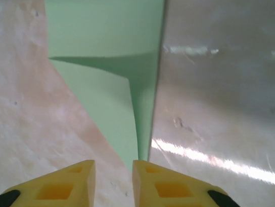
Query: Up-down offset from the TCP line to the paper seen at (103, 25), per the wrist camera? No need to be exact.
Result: Up by 5 cm.
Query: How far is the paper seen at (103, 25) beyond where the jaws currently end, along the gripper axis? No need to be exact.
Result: 8 cm.
